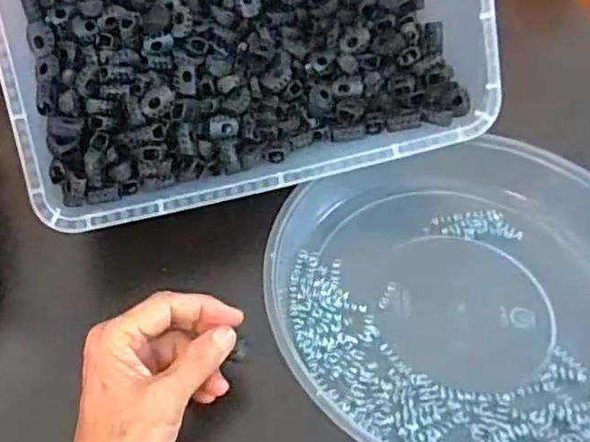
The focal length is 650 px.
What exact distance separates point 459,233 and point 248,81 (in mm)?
175

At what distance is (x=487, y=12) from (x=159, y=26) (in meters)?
0.205

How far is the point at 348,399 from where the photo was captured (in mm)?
386

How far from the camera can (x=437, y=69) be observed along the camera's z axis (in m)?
0.449

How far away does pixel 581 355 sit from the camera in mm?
421

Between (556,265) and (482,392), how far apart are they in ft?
0.349

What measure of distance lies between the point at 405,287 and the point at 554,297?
91 millimetres

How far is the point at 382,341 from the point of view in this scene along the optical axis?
0.411 meters

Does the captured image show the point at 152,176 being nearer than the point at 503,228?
Yes

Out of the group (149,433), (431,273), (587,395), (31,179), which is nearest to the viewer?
(149,433)

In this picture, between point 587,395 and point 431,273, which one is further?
point 431,273

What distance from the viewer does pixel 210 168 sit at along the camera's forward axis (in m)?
0.414

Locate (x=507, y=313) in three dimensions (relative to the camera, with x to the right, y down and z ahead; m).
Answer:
(0.128, 0.056, 0.435)

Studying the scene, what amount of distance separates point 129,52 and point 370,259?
0.683 feet

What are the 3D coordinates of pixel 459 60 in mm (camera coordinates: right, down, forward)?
(105, -106, 444)

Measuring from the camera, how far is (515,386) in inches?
15.87

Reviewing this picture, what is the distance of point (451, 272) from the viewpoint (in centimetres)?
44.9

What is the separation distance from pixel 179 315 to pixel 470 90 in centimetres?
23.8

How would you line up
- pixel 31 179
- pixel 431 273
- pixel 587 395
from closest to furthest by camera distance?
pixel 31 179, pixel 587 395, pixel 431 273

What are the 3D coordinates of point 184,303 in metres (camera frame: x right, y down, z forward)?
(-0.061, 0.045, 0.354)

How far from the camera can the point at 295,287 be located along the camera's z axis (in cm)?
42.6

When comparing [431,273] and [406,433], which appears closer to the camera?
[406,433]

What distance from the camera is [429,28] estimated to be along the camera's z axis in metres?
0.451
